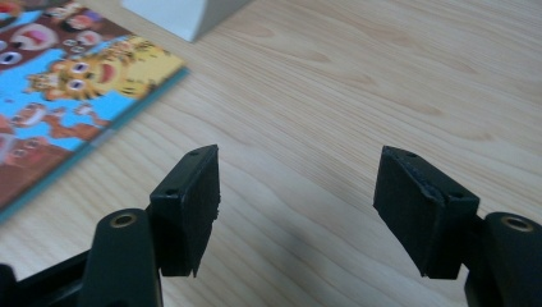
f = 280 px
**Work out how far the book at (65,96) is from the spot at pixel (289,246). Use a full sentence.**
distance from the book at (65,96) to the spot at pixel (289,246) is roughly 15.5 cm

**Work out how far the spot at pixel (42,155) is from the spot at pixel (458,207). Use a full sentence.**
distance from the spot at pixel (42,155) to the spot at pixel (458,207) is roughly 18.0 cm

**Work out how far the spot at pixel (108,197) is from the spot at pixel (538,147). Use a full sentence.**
distance from the spot at pixel (108,197) to the spot at pixel (538,147) is roughly 25.6 cm

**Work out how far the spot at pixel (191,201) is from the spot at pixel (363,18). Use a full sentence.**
distance from the spot at pixel (191,201) to the spot at pixel (363,18) is roughly 23.2 cm

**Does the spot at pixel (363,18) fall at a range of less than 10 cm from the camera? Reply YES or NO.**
NO.

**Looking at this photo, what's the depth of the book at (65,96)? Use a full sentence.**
The book at (65,96) sits 16.3 cm from the camera.

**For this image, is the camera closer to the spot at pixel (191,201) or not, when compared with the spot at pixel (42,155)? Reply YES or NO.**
YES.

